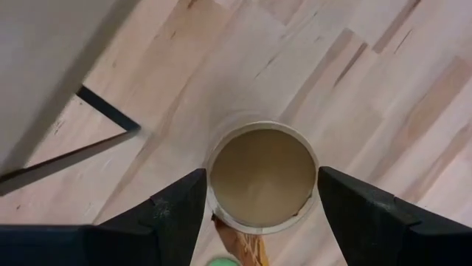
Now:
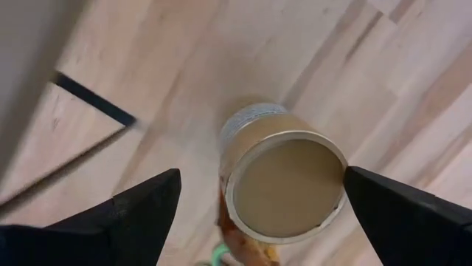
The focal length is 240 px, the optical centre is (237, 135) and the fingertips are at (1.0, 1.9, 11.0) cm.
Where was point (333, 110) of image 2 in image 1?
[326, 127]
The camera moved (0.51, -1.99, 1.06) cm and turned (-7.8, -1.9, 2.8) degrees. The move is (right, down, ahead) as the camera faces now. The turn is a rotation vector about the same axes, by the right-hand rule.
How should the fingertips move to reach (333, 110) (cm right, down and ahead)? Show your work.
Match in image 1: (326, 127)
Lens distortion: small
Without the rotation = (326, 127) rotated by (7.8, 1.9, -2.8) degrees = (335, 89)
Parallax in y = 89 - 110 = -21 px
Pixels from centre = 89 - 135 = -46 px
Depth = (focal length * move down - pixels from centre * move ahead) / parallax = (240 * (-1.99) - (-46) * 1.06) / (-21) = (-477.6 - (-48.76)) / (-21) = -428.84 / (-21) = 20.4 cm
Right of the camera = (x - centre x) * depth / focal length = (333 - 237) * 20.4 / 240 = 8.2 cm
Down from the camera = (y - centre y) * depth / focal length = (110 - 135) * 20.4 / 240 = -2.1 cm
From the fingertips = (right, down, depth) - fingertips = (8.2, -2.1, 20.4) - (1.0, 1.9, 11.0) = (7.2, -4.0, 9.4) cm
Between the fingers? no
